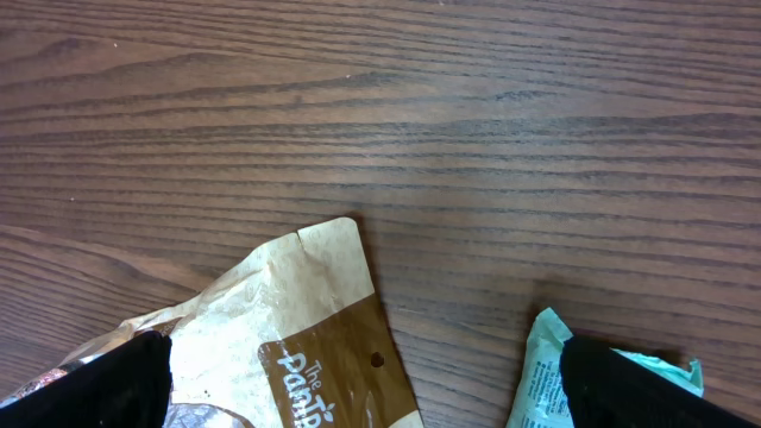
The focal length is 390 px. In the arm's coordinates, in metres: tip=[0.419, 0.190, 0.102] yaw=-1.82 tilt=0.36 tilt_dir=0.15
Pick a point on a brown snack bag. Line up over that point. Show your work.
Brown snack bag: pixel (283, 362)
Where the gripper would land: (408, 261)
Offset right in the picture ≈ -0.055 m
Offset up in the picture ≈ -0.043 m
Picture right, in the arm's axes = (cos(yaw), sin(yaw)) = (cos(-1.82), sin(-1.82)) = (-0.247, -0.969)
Picture up, in the arm's axes = (-sin(yaw), cos(yaw)) = (0.969, -0.247)
Move = offset right · picture right + offset up · picture up = -0.055 · (-0.247, -0.969) + (-0.043) · (0.969, -0.247) = (-0.028, 0.064) m
Target = tip + move = (0.419, 0.190) + (-0.028, 0.064) = (0.391, 0.254) m
Length of the move = √((-0.028)² + 0.064²) = 0.070 m
Lined up already (within 0.02 m)? 0.070 ≥ 0.02, so no
